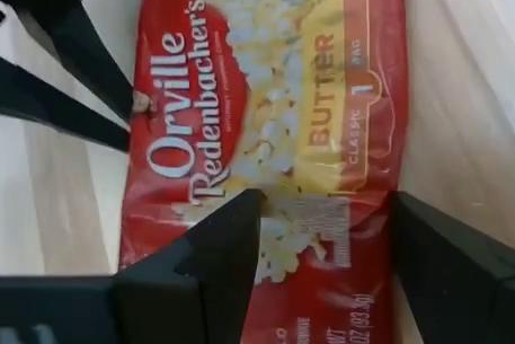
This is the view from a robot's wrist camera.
<question>In which lateral direction, left or right, does the bag at (272, 82) sit relative to the gripper?</question>
<answer>left</answer>
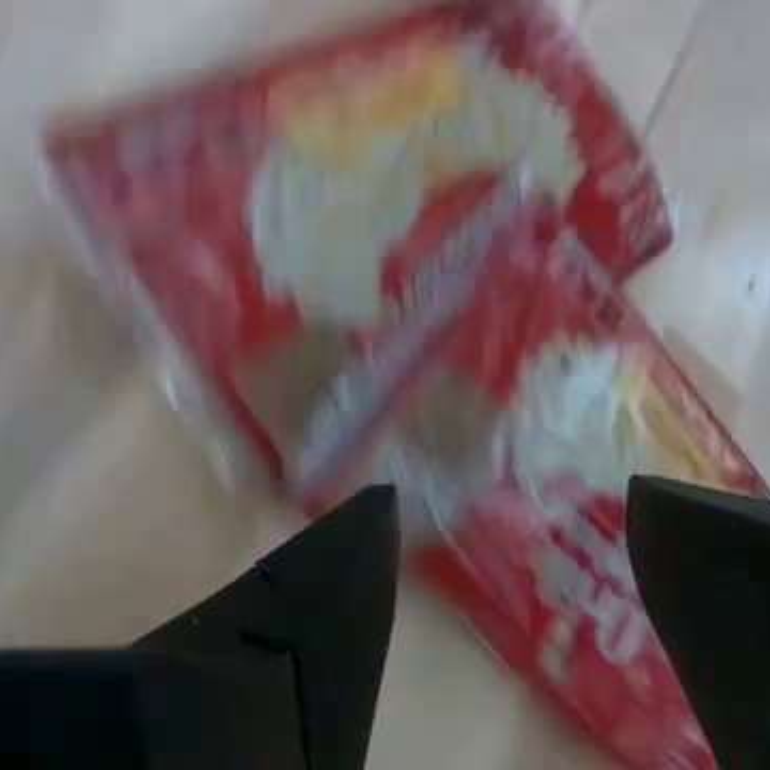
<question>In which lateral direction, left or right, does the red popcorn bag at (276, 193) sit relative to the gripper?</question>
<answer>left</answer>
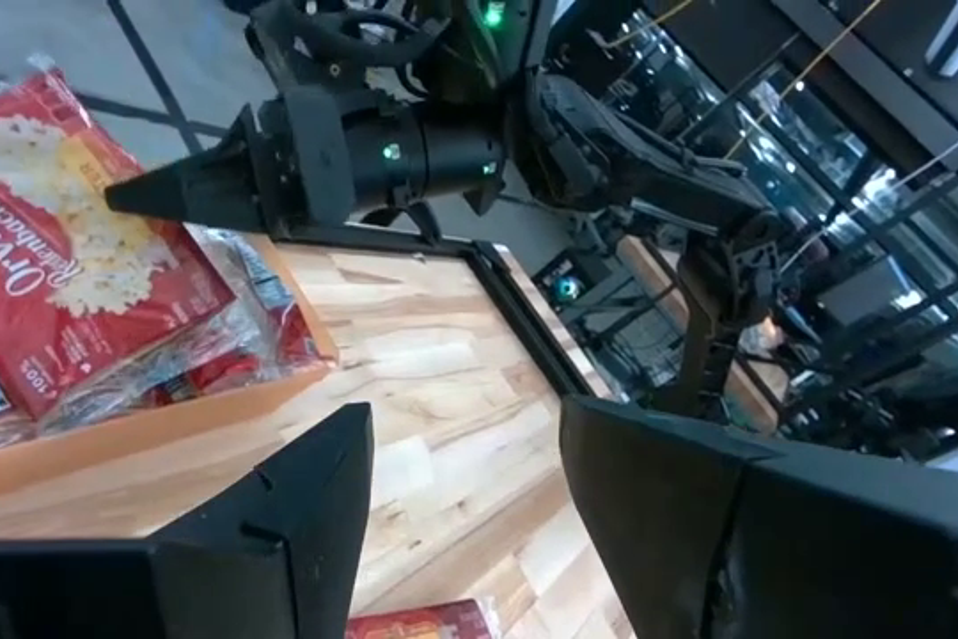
<question>In which lateral direction, left or right, does the red popcorn bag at (70, 281) sit relative to the gripper?</question>
<answer>left</answer>
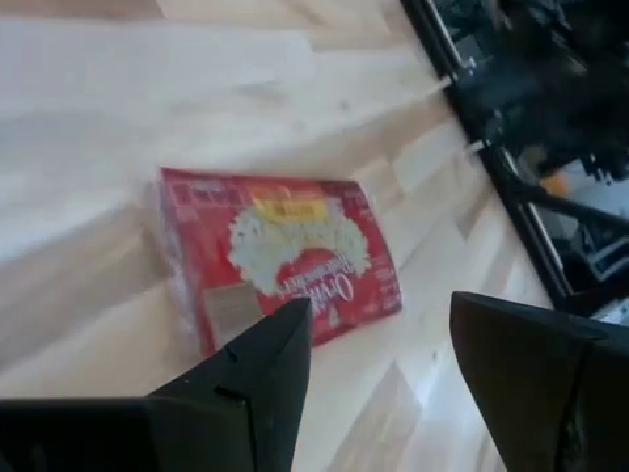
<question>In which lateral direction, left or right, does the red popcorn bag at (274, 237) sit relative to the gripper?</question>
<answer>left</answer>
